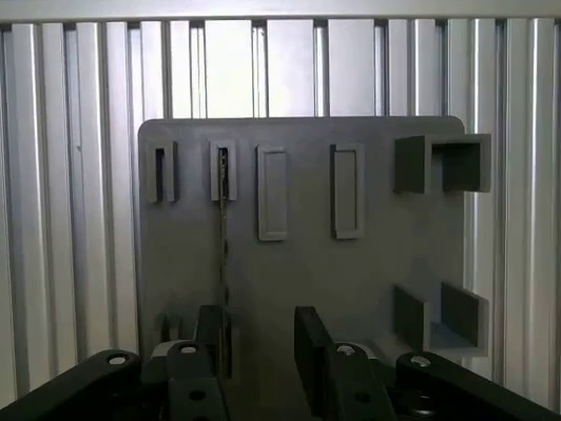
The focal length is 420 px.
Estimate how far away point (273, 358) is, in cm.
26.6
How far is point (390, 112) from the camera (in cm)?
26.9
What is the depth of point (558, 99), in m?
0.274
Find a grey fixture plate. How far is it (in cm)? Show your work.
Pixel: (324, 233)
Edges: (139, 272), (462, 272)
Span in pixels = 462 - 139 = 323 px
Actual span ≈ 20.8 cm
Depth = focal length · actual span / span in pixels = 420 · 20.8 / 323 = 27.0 cm
